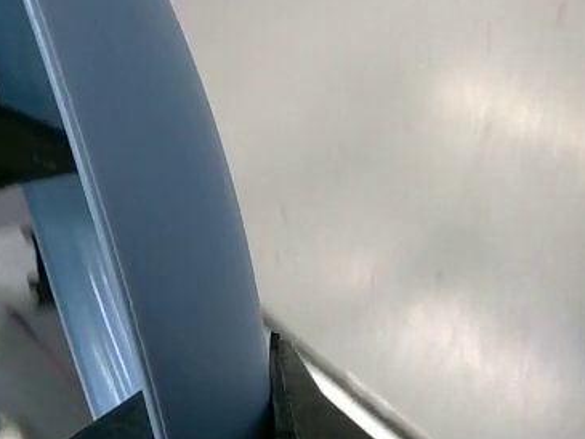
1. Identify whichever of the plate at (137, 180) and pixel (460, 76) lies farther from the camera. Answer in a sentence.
Of the plate at (137, 180) and pixel (460, 76), the camera is farther from pixel (460, 76).
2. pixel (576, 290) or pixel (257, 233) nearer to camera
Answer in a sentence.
Of pixel (576, 290) and pixel (257, 233), the one in front from the camera's view is pixel (576, 290).
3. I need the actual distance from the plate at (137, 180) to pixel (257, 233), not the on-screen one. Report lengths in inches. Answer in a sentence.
The real-world distance between the plate at (137, 180) and pixel (257, 233) is approximately 20.3 in.
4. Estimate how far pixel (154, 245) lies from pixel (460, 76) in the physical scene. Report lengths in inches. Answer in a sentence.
Pixel (460, 76) and pixel (154, 245) sit about 17.5 in from each other.
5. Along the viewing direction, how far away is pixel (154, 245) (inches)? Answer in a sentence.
The z-distance from the camera to pixel (154, 245) is 3.4 in.
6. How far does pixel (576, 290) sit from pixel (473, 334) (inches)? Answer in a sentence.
The Euclidean distance from pixel (473, 334) to pixel (576, 290) measures 3.0 in.
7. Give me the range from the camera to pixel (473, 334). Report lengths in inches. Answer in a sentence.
Looking through the camera, pixel (473, 334) is about 17.9 in away.
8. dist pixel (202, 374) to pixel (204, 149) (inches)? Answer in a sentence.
Pixel (202, 374) and pixel (204, 149) are 1.3 in apart.
